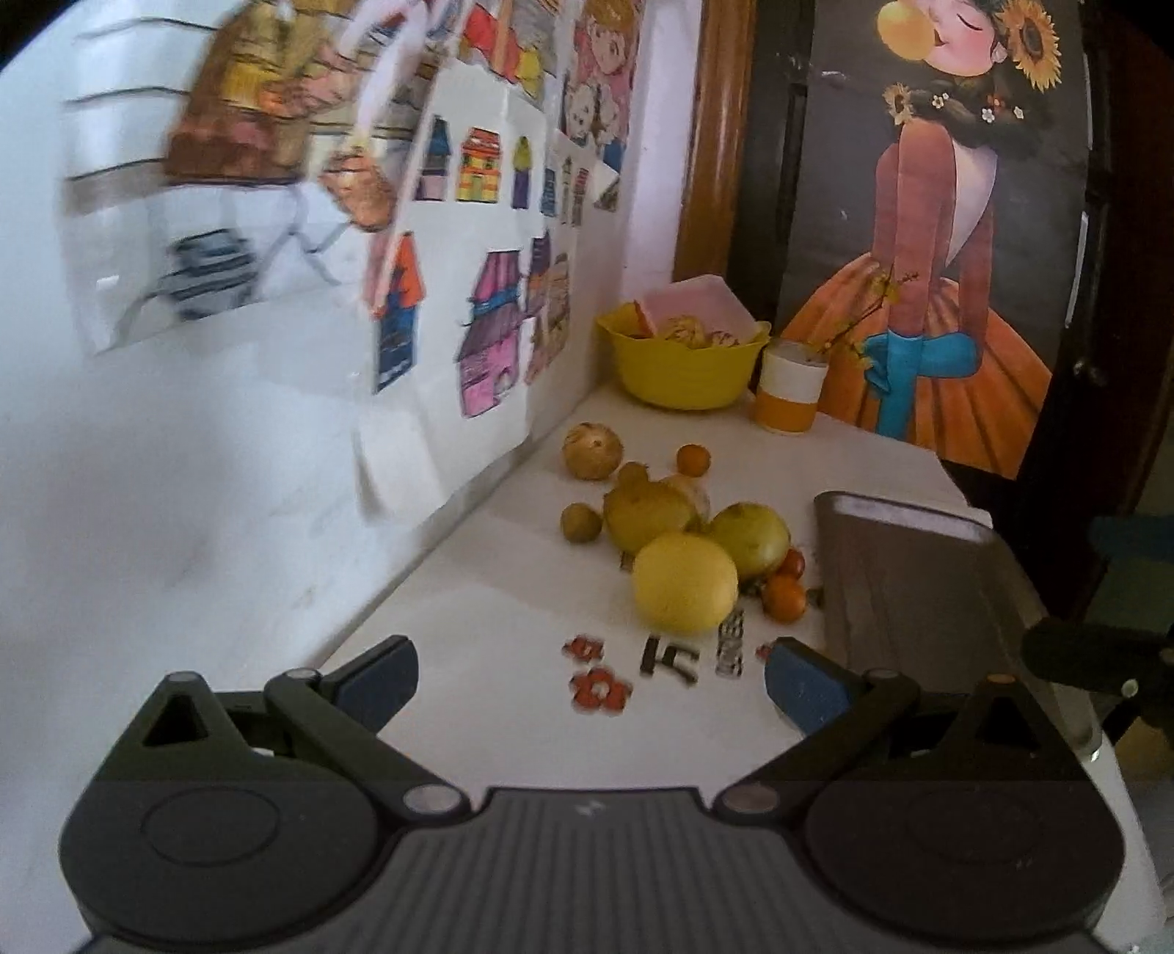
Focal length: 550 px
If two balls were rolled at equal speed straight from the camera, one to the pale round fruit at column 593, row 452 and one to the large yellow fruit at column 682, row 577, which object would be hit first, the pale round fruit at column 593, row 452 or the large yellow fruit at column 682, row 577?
the large yellow fruit
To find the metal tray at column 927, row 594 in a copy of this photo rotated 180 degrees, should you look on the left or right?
left
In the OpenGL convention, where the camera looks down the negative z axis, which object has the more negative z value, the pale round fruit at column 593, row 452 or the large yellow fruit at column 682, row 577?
the pale round fruit
